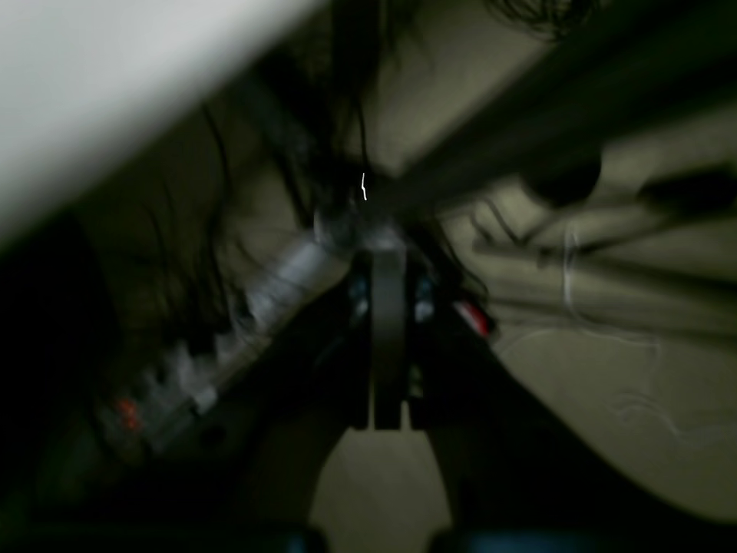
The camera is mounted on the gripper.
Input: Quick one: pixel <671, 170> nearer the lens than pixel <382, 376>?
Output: nope
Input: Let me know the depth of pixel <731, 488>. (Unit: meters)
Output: Depth: 1.113 metres.
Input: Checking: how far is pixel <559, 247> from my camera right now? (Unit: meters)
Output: Maybe 0.978 metres.
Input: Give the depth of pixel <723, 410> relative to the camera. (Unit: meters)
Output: It's roughly 1.083 metres from the lens.
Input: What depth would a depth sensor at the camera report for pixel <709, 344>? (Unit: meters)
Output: Its depth is about 1.058 metres.
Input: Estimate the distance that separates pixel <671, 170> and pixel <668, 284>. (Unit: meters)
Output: ~0.297 metres
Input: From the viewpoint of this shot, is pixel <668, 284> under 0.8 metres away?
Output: nope
